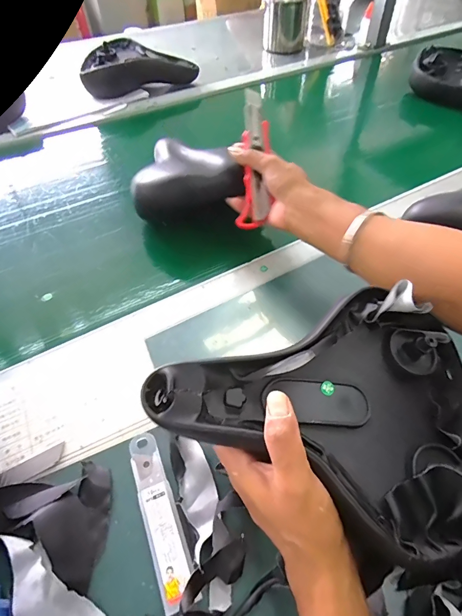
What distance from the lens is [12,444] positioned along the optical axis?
314 millimetres

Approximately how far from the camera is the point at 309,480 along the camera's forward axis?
213 millimetres

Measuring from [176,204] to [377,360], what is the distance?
1.040 ft

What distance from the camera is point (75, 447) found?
0.31m

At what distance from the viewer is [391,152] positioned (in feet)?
3.81

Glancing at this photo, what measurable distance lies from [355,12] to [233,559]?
1.44 metres

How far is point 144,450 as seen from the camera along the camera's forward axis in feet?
1.01

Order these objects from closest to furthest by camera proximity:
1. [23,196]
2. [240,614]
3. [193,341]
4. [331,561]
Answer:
[331,561], [240,614], [193,341], [23,196]

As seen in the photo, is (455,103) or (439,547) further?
(455,103)

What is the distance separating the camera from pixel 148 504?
10.70 inches

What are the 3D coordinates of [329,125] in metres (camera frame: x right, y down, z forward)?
(0.335, -0.621, 1.218)

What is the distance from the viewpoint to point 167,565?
24.8 cm

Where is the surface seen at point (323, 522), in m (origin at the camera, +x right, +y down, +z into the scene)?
(0.054, 0.125, 0.209)

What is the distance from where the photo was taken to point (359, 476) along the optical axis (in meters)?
0.23

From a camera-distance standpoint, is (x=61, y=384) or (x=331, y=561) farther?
(x=61, y=384)

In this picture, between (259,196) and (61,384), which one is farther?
(259,196)

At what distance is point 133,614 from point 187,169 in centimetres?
44.0

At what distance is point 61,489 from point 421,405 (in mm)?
289

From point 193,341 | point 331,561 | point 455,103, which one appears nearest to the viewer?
point 331,561

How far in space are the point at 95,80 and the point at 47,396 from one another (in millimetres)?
739

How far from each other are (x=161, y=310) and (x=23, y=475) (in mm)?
197

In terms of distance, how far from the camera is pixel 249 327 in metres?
0.40

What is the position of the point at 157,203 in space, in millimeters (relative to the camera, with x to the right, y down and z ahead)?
(-97, -137, 469)
